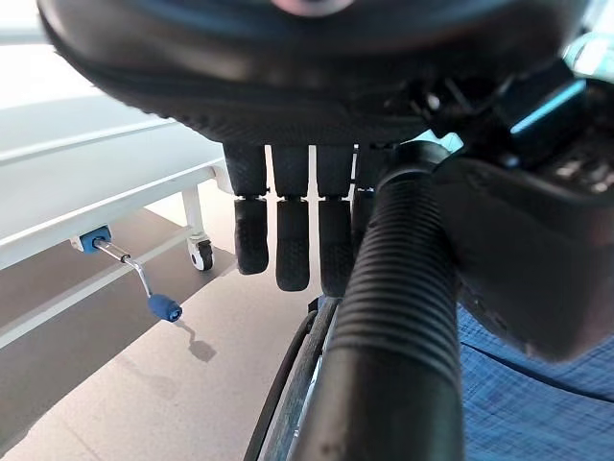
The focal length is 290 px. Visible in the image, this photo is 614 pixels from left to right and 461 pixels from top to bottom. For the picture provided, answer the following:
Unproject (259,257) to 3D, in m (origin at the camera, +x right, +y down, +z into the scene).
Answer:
(-0.028, 0.008, 0.132)

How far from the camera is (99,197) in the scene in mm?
343

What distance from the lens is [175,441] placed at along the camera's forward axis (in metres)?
0.401

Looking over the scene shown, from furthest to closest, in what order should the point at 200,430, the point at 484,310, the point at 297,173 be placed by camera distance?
the point at 200,430 > the point at 297,173 > the point at 484,310

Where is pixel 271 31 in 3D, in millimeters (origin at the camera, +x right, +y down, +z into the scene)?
(-7, -31, 44)

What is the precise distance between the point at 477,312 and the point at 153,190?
1.376 ft

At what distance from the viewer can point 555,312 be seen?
52 millimetres

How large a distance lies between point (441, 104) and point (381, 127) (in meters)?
0.014

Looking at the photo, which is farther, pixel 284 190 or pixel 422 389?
pixel 284 190

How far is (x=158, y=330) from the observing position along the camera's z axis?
52.8cm

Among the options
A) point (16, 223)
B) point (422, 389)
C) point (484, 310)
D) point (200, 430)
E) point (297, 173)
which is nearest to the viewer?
point (422, 389)

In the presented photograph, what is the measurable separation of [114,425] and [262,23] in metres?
0.542

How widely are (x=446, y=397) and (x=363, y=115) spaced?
50 millimetres

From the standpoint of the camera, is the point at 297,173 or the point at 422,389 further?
the point at 297,173

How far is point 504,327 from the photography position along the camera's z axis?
0.063 metres

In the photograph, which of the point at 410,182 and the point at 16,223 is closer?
the point at 410,182

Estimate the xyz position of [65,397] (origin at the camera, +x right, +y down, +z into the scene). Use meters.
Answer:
(-0.376, 0.230, 0.423)

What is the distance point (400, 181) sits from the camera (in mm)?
78

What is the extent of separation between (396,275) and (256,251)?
0.089m

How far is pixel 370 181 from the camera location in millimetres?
114

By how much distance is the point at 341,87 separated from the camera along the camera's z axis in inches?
2.03

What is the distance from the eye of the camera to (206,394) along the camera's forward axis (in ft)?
1.487

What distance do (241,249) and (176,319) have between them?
50.7 centimetres
